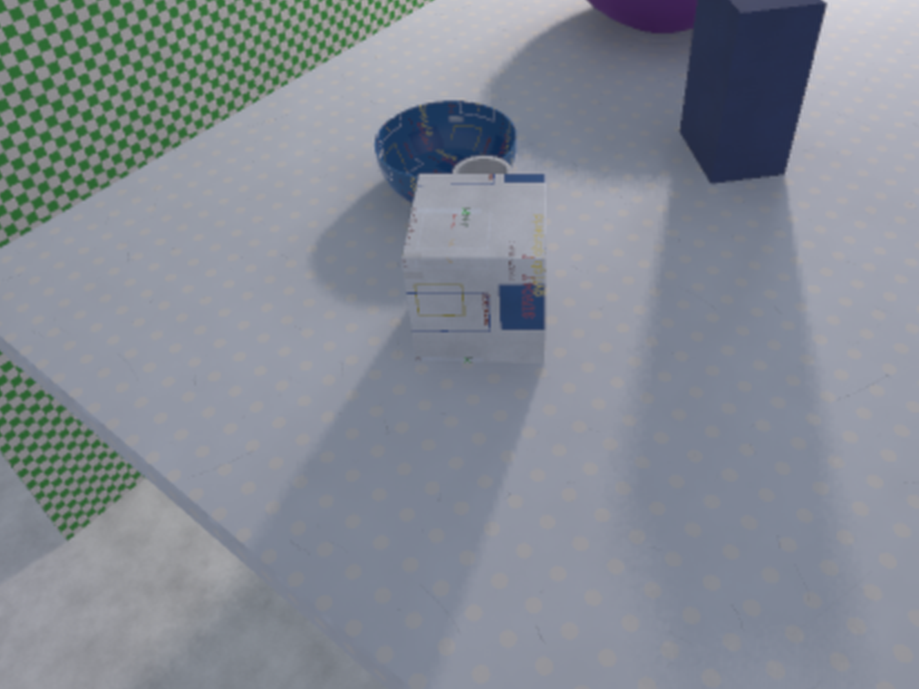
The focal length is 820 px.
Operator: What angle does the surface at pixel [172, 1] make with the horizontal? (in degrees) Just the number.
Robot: 90
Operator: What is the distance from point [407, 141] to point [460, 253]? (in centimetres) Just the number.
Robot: 26.9
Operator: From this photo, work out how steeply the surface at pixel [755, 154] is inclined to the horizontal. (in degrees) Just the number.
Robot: 90
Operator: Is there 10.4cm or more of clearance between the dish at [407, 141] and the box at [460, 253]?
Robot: No
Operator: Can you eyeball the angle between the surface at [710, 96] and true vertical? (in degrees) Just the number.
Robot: 0
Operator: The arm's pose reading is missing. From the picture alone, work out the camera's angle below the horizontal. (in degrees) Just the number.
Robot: 47
